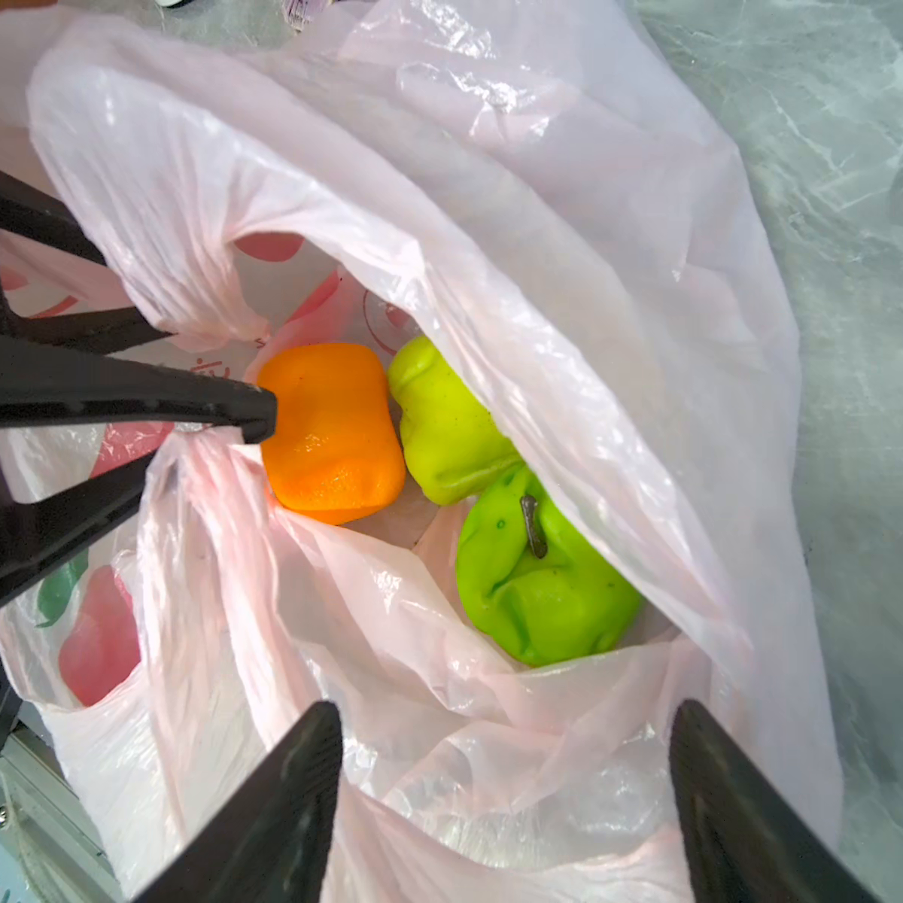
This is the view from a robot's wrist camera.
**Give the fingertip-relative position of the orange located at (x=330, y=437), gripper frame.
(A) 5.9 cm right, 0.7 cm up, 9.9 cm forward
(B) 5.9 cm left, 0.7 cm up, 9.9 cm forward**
B

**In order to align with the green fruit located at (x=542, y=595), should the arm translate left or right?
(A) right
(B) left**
A

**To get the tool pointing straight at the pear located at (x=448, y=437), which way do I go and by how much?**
1.8 cm left, 0.6 cm up

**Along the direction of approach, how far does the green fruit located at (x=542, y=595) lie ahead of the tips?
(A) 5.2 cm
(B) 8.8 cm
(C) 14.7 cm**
A

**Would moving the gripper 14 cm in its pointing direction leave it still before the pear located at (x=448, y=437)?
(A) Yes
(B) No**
B

